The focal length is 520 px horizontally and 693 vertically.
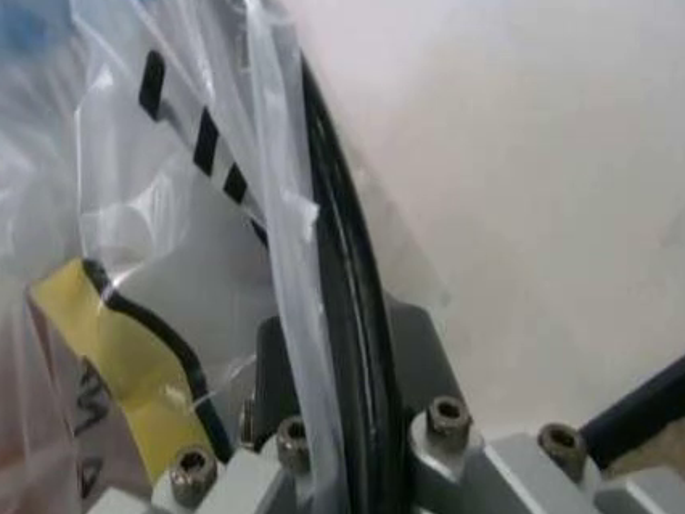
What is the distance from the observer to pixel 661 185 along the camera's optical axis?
1.470 feet

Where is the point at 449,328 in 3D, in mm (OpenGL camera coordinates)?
(91, -47, -466)

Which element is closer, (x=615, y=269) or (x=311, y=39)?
(x=311, y=39)

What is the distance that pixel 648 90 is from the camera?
0.418 m

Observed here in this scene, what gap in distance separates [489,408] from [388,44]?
27.4 cm

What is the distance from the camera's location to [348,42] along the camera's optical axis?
14.62 inches

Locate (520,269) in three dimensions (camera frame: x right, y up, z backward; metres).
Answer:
(0.145, -0.008, -0.456)

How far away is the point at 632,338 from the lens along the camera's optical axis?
1.640ft

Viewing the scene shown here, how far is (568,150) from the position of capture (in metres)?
0.425

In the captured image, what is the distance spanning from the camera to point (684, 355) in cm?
51.6

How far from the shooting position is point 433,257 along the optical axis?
0.440 metres

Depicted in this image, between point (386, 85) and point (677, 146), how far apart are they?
232 mm

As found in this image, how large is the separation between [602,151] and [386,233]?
0.558 feet

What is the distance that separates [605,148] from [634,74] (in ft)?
0.138

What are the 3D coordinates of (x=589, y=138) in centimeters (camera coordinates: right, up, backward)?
(18.4, 6.6, -42.5)

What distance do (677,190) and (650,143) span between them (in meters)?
0.044

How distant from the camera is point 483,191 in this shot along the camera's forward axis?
1.400 ft

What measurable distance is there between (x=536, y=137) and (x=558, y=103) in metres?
0.023

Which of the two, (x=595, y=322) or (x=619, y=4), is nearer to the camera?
(x=619, y=4)

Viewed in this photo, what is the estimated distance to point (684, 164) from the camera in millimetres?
445
